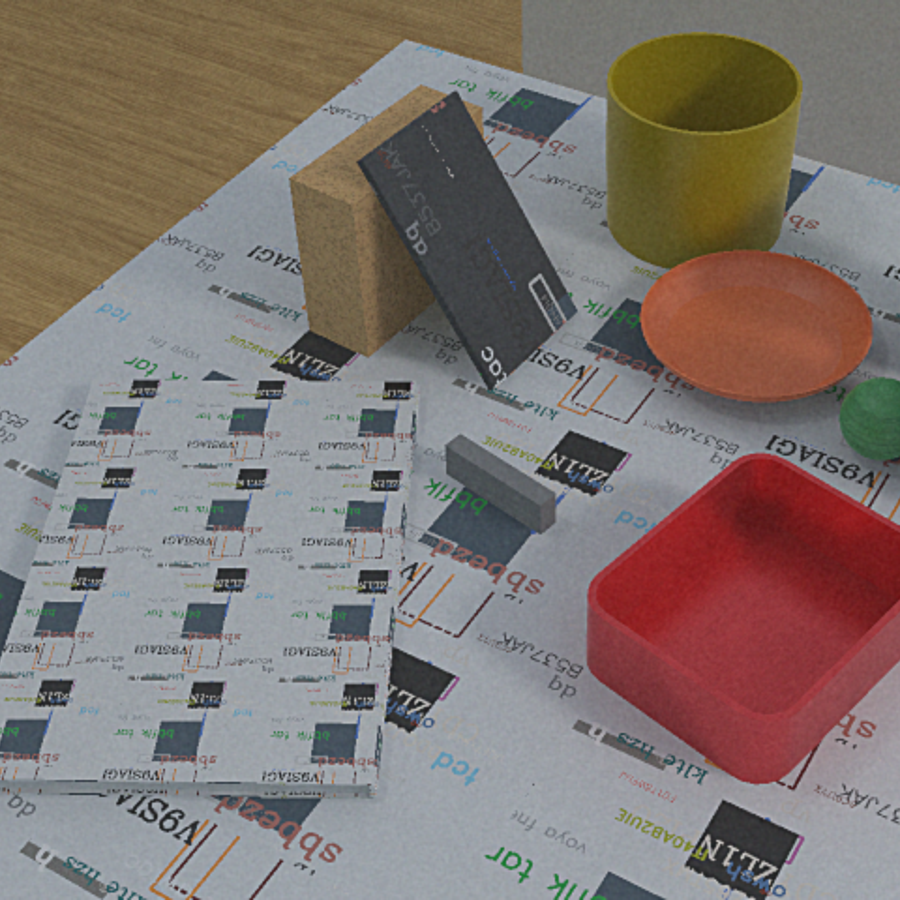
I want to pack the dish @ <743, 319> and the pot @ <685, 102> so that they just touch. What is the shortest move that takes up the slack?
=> 0.5 cm
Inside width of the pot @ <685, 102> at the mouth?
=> 10.0 cm
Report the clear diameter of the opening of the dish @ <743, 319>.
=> 11.7 cm
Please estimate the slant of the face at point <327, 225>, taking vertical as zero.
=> 0 deg
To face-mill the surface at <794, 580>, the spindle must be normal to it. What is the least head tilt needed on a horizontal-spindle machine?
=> 90 deg
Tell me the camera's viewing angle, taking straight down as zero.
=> 46 deg
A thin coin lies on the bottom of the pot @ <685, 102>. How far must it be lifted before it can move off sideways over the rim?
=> 8.6 cm
